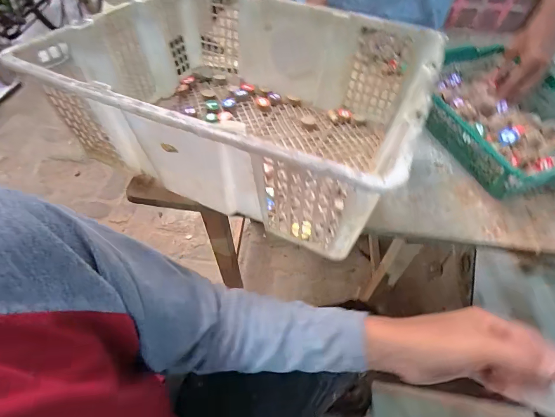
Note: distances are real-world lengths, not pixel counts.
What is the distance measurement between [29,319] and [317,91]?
0.557 m

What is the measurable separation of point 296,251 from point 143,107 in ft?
3.407

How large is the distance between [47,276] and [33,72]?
28.8 cm

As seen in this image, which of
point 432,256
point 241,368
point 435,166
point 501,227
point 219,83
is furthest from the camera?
point 432,256

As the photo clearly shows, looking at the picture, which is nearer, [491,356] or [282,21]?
[491,356]

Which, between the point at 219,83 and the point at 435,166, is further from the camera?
the point at 219,83

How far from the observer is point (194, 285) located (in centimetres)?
35.6

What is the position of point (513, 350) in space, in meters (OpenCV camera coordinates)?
(0.200, 0.120, 0.282)

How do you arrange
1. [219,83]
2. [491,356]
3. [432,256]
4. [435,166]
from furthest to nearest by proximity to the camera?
1. [432,256]
2. [219,83]
3. [435,166]
4. [491,356]

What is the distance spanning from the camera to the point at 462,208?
0.462m

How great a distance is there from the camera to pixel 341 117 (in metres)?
0.569

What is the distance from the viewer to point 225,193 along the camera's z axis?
0.406 meters

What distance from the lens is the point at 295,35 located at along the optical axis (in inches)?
20.60

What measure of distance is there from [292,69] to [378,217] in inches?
12.70

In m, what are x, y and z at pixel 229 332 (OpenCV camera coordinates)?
(-0.053, 0.137, 0.371)

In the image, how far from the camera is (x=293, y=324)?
35.9 centimetres

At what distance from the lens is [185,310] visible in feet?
1.091

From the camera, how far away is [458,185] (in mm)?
486

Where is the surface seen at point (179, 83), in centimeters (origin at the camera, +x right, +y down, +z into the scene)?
(-19.0, -24.4, 61.5)

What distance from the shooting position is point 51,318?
0.189m

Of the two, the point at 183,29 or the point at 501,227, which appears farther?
the point at 183,29

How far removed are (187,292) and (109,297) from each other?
126mm

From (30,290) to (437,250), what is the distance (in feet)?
4.155
